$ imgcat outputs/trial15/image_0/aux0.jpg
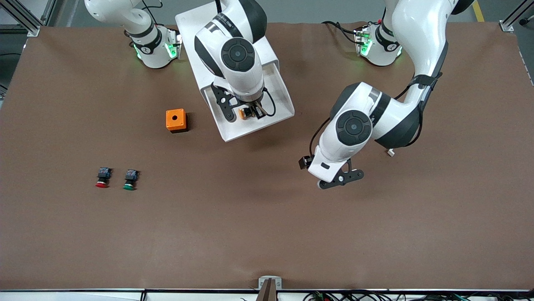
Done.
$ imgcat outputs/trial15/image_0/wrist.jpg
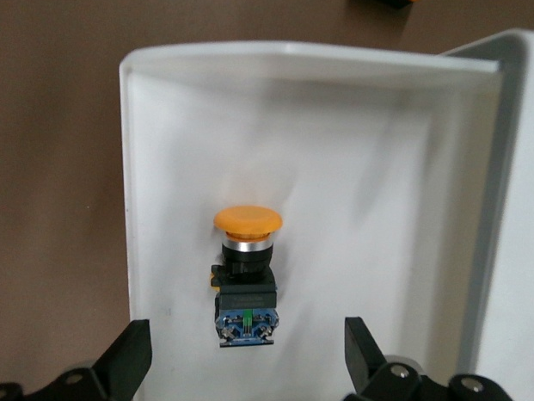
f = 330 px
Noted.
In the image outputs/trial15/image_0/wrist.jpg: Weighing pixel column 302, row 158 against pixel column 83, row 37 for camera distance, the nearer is pixel column 302, row 158.
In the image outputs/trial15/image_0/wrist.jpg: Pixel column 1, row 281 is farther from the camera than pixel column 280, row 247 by 186 millimetres.
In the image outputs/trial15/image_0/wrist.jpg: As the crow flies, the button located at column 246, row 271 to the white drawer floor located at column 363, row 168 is 95 millimetres.
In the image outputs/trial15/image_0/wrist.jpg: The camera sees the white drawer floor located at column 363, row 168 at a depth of 207 millimetres.
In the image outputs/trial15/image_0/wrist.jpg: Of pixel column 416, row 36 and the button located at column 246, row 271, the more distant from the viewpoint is pixel column 416, row 36.
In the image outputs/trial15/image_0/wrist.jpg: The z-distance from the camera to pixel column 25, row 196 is 382 millimetres.
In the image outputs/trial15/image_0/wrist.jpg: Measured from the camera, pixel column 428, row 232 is 210 millimetres away.
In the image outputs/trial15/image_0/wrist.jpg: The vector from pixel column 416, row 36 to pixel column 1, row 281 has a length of 594 millimetres.
